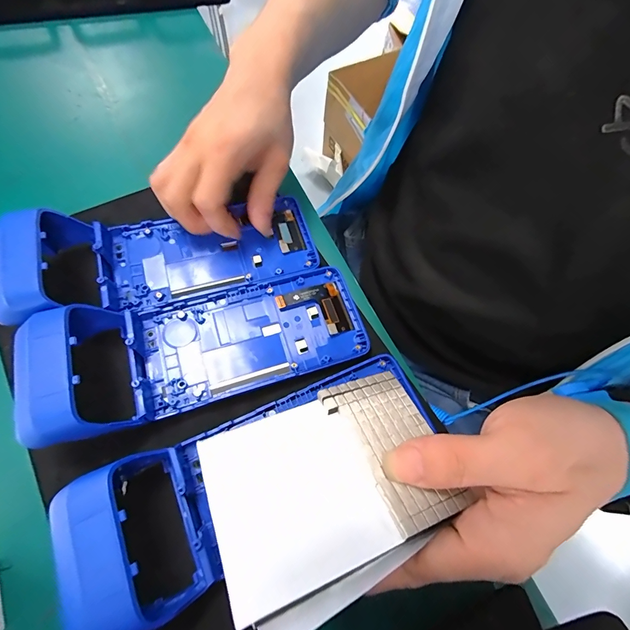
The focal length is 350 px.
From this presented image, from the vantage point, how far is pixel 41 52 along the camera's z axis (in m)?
0.404

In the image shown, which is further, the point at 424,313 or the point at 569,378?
the point at 424,313

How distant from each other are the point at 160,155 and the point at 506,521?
1.900 feet

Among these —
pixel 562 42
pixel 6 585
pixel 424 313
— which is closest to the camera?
pixel 562 42

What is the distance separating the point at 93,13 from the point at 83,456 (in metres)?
0.524

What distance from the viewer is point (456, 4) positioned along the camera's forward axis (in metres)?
0.191

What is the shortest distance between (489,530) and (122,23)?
0.623m

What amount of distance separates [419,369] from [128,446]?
0.294 m

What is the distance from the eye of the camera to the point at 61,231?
10.63 inches

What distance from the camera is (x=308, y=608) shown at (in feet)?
0.424

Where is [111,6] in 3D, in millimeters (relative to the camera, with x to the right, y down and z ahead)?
(-254, -386, 434)

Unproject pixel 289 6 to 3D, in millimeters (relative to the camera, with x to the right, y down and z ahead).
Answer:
(-20, -236, 264)

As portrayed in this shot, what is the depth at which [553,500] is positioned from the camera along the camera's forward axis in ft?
0.460

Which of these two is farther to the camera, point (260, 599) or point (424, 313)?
point (424, 313)

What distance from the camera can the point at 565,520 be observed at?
13.9cm

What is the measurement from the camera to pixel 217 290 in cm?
27.4

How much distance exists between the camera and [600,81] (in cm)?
15.0

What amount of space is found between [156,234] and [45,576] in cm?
23.8

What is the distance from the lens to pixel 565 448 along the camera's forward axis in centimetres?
14.1

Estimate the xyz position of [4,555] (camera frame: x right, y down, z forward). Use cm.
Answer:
(-18.9, 14.6, 21.2)

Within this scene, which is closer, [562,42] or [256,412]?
[562,42]

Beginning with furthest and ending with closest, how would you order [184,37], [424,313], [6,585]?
1. [184,37]
2. [424,313]
3. [6,585]

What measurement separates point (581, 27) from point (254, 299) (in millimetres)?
234
